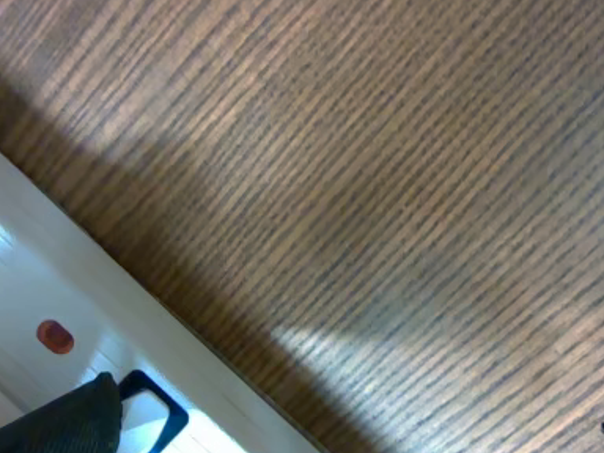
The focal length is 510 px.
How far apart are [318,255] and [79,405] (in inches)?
2.04

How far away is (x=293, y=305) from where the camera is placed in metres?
0.12

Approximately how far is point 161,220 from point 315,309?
4.0cm

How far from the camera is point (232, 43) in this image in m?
0.11

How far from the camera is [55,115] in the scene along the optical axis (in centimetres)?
12.1

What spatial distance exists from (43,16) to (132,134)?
3.1 centimetres

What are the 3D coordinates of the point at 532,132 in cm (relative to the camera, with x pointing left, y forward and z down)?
(-4.6, 9.6, -1.9)

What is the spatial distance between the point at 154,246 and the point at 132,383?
1.20 inches

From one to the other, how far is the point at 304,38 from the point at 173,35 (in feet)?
0.09

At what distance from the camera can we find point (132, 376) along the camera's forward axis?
10.7cm

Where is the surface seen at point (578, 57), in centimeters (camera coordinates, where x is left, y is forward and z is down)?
(-5.3, 9.1, -3.2)

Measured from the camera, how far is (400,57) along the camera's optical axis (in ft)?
0.33

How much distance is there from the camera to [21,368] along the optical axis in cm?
10.6

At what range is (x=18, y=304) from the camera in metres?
0.11

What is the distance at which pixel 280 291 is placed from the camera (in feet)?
0.38

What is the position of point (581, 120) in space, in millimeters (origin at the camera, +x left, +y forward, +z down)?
(-55, 93, -21)

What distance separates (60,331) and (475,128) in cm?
9.2

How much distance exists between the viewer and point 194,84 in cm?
11.1
